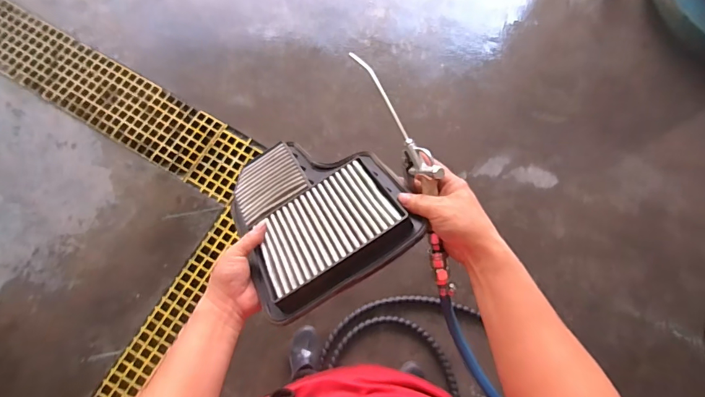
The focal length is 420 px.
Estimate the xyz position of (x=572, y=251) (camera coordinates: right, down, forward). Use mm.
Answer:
(859, 208, 1646)

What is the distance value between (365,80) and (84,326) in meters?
1.380

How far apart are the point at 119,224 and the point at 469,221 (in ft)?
4.828

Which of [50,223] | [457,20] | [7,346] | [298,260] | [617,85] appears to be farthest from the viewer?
[457,20]

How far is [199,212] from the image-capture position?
1.551 meters

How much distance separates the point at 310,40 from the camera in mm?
1832

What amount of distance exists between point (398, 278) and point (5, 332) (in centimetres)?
133.4

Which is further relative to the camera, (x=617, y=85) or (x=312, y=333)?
(x=617, y=85)

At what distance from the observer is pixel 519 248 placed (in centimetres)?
163.3

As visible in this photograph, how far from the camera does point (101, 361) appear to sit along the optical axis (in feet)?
4.630

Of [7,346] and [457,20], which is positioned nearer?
[7,346]

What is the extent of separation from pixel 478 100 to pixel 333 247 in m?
1.461

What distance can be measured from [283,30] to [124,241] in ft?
3.601

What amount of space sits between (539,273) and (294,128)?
1114mm

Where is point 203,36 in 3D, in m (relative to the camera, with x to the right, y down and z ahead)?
(-0.669, -0.729, 1.860)

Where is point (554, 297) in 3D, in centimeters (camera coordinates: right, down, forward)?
(76.5, 37.6, 160.4)

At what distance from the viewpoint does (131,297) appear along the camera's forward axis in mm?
1468

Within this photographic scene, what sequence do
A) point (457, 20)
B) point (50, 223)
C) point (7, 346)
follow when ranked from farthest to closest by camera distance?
point (457, 20)
point (50, 223)
point (7, 346)

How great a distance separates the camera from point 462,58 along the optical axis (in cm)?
182.9

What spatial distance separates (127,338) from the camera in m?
1.444

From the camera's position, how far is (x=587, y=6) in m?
2.048

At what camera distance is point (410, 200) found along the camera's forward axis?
0.510m
